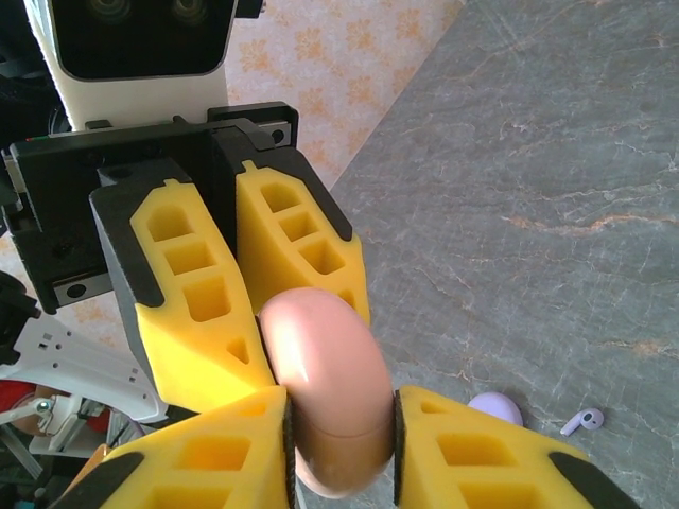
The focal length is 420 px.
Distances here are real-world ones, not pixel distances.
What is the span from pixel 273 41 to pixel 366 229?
13.95 inches

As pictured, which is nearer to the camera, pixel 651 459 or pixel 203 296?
pixel 203 296

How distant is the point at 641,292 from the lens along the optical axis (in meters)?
0.31

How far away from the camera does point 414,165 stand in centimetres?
59.5

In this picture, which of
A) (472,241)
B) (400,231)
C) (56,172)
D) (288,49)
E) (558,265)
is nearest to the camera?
(56,172)

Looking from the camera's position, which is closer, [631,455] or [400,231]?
[631,455]

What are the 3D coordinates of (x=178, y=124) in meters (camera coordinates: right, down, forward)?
(-0.053, -0.040, 0.131)

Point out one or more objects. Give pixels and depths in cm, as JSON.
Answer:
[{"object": "lavender case", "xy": [495, 405], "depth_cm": 33.6}]

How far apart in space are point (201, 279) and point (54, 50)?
6.2 centimetres

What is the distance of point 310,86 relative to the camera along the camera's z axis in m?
0.73

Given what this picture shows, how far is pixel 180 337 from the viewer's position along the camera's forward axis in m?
0.09

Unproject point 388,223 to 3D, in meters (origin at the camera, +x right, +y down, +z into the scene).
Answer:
(0.063, -0.039, 0.580)

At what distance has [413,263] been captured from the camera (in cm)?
51.0

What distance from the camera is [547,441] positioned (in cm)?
6.6

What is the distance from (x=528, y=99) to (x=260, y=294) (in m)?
0.47

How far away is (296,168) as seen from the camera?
0.437 ft

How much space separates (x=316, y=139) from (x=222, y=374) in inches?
28.89

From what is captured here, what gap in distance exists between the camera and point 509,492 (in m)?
0.06
